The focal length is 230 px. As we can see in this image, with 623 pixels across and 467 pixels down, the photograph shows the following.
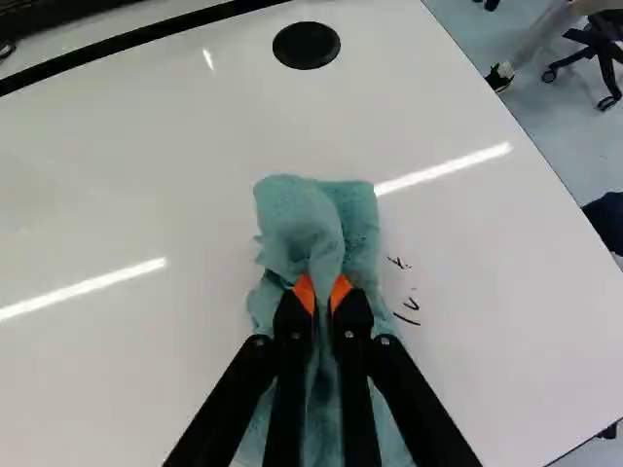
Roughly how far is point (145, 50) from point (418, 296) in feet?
1.518

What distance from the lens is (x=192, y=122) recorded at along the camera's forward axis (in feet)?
0.895

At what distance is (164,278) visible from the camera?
0.719 feet

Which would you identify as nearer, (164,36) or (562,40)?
(164,36)

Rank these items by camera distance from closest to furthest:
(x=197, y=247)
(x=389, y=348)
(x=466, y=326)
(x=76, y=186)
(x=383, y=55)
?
(x=389, y=348) < (x=466, y=326) < (x=197, y=247) < (x=76, y=186) < (x=383, y=55)

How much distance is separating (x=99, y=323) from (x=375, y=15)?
49.6cm

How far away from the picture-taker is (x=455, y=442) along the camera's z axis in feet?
0.262

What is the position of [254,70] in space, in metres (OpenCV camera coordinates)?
(-0.084, -0.219, 0.294)

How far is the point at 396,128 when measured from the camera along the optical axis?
0.874 feet

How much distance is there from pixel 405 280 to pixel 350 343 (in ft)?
0.391

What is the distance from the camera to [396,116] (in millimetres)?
271

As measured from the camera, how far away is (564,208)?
0.779 feet

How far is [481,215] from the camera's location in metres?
0.236

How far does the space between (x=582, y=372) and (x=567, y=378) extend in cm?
1.7

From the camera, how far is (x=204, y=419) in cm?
8.8

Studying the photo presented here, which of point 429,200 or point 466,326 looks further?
point 429,200

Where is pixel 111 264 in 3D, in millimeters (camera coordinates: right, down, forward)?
(-204, 22, 224)

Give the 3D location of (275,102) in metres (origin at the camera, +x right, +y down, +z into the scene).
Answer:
(-0.054, -0.168, 0.279)

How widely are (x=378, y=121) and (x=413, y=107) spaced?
0.047m

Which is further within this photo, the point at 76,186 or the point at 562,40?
the point at 562,40

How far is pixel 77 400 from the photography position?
185 mm

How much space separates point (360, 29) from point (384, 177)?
231 mm

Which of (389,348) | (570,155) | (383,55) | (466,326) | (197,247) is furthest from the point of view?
(570,155)
